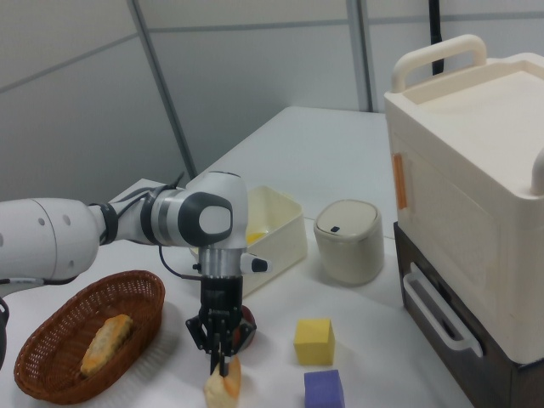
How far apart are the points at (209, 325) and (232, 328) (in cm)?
4.2
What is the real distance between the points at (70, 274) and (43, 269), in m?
0.040
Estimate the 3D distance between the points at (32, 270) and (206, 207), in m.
0.285
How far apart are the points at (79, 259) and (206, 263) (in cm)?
27.9
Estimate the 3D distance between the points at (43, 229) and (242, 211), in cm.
36.5
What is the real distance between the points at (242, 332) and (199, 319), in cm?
9.1
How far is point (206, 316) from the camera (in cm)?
92.0
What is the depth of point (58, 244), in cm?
61.1
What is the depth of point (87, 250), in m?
0.643
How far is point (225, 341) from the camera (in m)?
0.900
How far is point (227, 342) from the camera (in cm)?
90.4
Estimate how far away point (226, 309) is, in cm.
90.5
